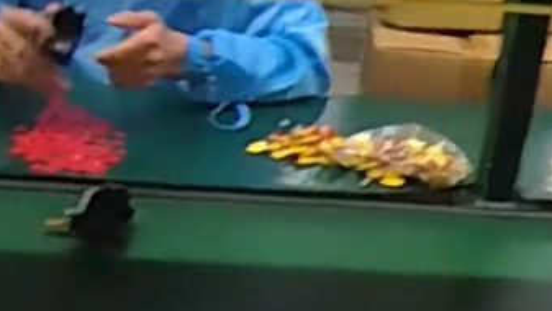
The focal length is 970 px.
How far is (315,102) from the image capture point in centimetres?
138.7

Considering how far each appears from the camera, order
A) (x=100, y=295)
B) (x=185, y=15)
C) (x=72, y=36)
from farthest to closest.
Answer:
(x=185, y=15), (x=72, y=36), (x=100, y=295)

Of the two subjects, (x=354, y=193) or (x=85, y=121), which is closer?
(x=354, y=193)

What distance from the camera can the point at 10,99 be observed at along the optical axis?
131.4cm

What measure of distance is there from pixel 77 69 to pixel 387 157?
46.5cm

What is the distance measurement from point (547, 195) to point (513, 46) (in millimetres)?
207

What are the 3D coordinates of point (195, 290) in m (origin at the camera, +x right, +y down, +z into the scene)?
(-0.090, 0.152, 1.106)

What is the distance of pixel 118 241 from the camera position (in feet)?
3.221

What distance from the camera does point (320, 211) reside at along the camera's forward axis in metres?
1.108

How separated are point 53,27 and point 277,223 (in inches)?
13.28

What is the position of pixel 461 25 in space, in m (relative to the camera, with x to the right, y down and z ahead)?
(0.287, -0.202, 1.487)

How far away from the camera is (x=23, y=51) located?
45.66 inches

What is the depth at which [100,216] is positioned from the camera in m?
0.960

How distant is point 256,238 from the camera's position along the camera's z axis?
1.099 m

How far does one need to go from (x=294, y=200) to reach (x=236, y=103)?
8.77 inches

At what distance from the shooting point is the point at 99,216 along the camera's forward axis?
0.962 meters

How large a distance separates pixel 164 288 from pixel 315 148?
0.246 m

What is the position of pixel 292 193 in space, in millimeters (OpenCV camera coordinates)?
(19, 43, 1096)

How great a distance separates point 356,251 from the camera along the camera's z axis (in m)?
1.149

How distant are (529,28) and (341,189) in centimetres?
27.8

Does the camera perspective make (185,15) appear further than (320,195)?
Yes

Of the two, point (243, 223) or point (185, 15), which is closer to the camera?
point (243, 223)

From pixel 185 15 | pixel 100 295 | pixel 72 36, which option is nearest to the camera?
pixel 100 295
